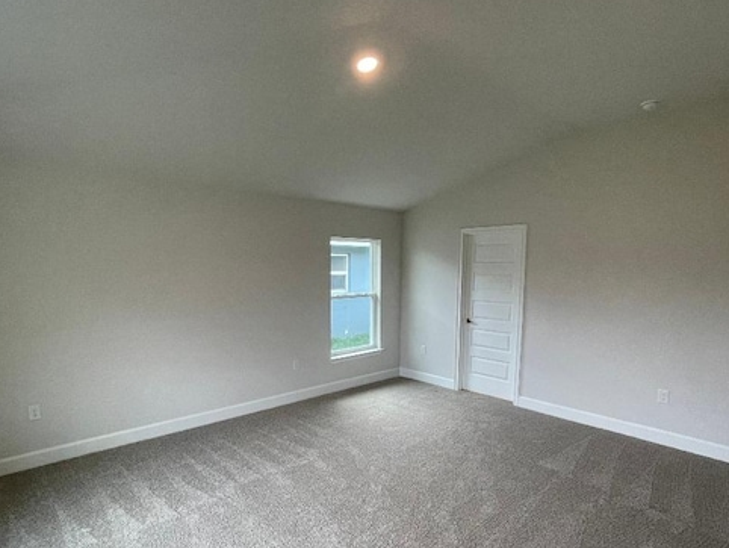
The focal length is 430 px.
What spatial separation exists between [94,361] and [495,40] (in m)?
3.71

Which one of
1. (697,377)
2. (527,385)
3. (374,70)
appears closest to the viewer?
(374,70)

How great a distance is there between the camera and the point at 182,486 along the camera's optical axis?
2838mm

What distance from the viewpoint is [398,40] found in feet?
8.51

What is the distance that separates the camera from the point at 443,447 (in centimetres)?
355

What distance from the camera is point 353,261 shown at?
5566 millimetres

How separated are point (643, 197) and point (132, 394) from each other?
15.7 ft

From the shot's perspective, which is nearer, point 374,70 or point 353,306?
point 374,70

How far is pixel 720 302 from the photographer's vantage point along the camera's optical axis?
345cm

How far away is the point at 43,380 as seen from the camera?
3157mm

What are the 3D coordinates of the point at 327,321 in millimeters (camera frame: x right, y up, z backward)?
(-449, -589, -5062)

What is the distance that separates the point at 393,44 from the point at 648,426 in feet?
12.4

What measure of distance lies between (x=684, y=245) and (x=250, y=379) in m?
4.16

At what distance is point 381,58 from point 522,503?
117 inches

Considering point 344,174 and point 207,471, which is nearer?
point 207,471

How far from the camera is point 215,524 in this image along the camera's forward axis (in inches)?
94.7

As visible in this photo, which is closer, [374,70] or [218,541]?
[218,541]

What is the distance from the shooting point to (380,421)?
4123 mm

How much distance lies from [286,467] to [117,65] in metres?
2.79

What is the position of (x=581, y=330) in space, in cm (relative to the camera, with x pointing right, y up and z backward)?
(215, -58, -423)

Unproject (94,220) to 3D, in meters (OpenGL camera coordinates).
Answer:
(-2.15, 0.41, -3.40)

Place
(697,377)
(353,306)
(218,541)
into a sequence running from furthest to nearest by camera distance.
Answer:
(353,306), (697,377), (218,541)

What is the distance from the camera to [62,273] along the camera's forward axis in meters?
3.25
